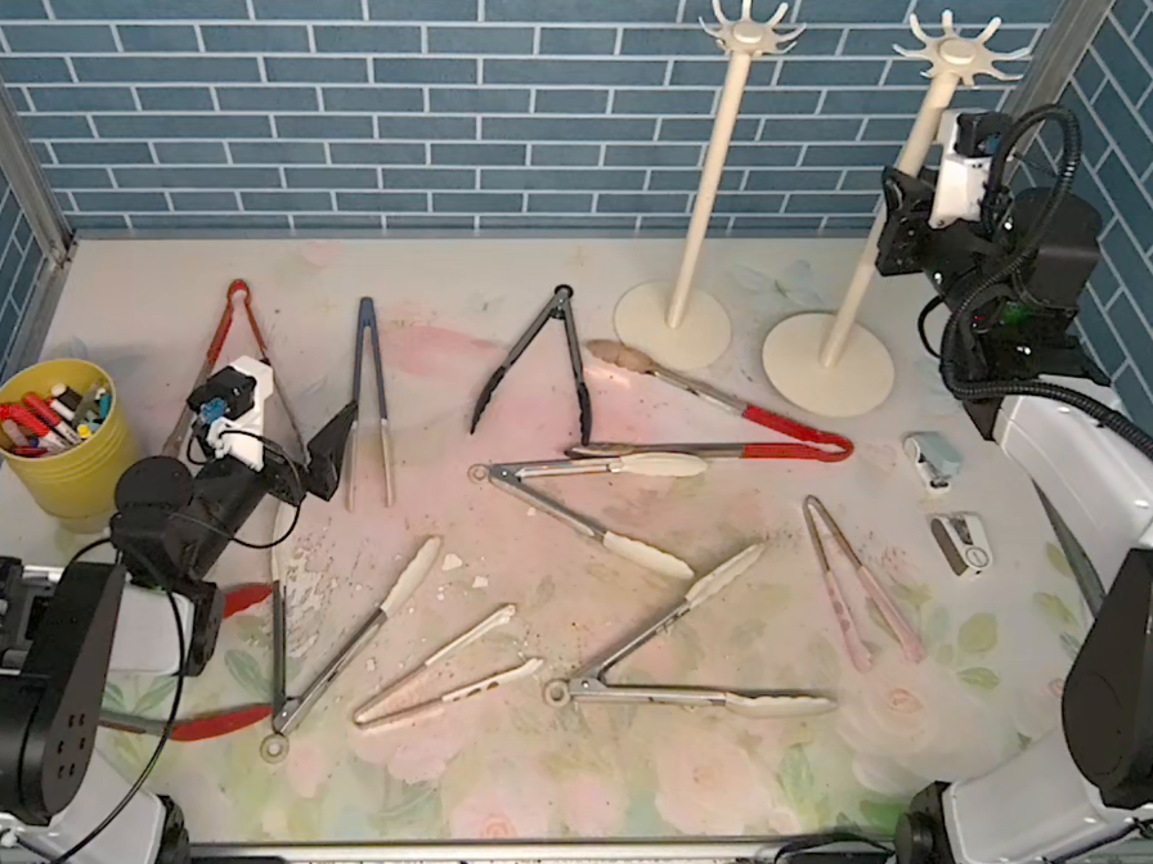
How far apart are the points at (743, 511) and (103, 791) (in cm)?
65.6
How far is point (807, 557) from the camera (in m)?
0.948
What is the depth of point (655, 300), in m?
1.159
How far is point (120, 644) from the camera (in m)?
0.580
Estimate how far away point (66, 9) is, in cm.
101.7
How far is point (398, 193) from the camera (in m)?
1.224
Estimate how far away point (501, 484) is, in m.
0.990
